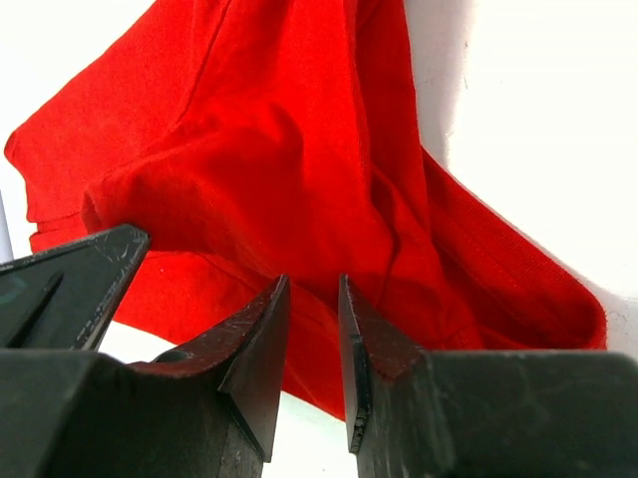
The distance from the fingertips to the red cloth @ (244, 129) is 8 cm.
